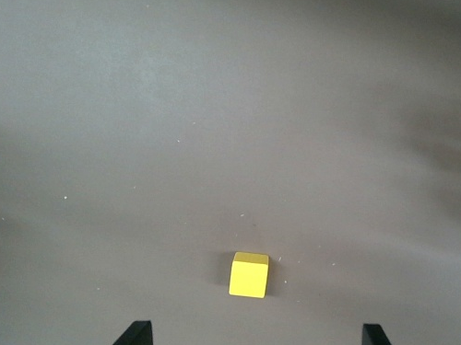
| the yellow block @ (249, 275) width | 5 centimeters |
